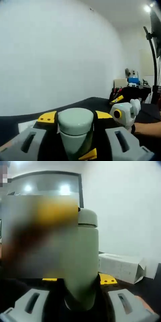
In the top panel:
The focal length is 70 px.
Please determine how far apart point (94, 25) and point (48, 69) are. [mm] A rough figure will do.

973 millimeters

How far off is point (94, 25) from whoever took this picture? [mm] A rough figure will do.

842 millimeters

Figure out whether point (121, 75) or point (74, 24) is nearer the camera.

point (74, 24)

Tell me the distance from the viewpoint to point (48, 69). [mm] A rough figure will do.

469 millimeters

What's the z-distance of point (15, 62) from the camera? [mm] A rough figure will do.

306 millimeters

